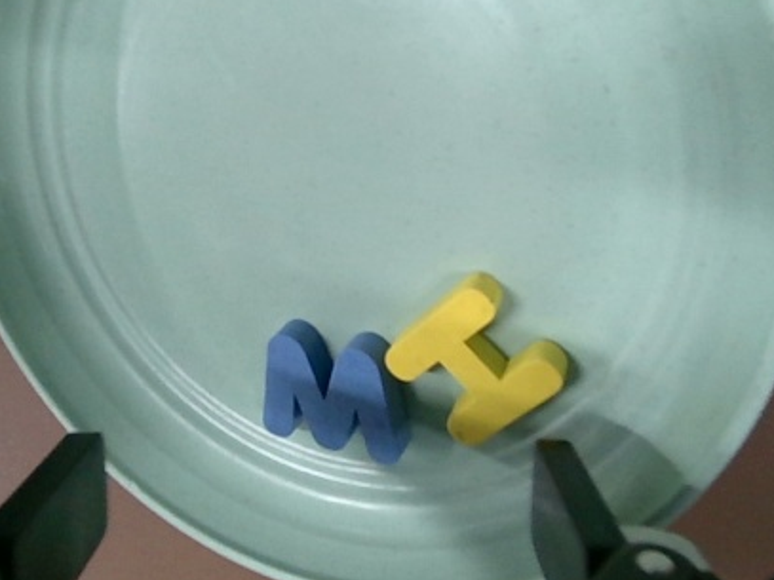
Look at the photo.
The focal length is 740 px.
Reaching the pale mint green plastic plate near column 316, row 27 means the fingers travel 1 mm to the left, 99 mm up and 3 mm forward.
